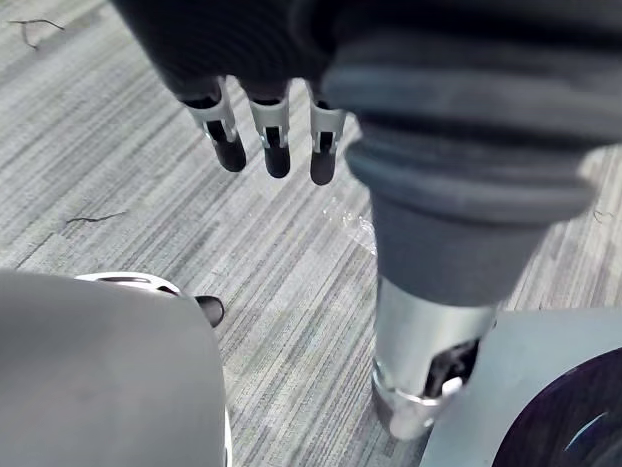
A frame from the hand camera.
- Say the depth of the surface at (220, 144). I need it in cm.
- 15.4 centimetres
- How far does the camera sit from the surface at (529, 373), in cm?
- 46.9 centimetres
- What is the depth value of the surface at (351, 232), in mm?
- 678 millimetres
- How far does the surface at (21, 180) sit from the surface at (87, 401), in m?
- 0.616 metres
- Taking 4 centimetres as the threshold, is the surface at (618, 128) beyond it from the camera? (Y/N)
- Y
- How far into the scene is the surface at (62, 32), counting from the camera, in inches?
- 26.9 inches
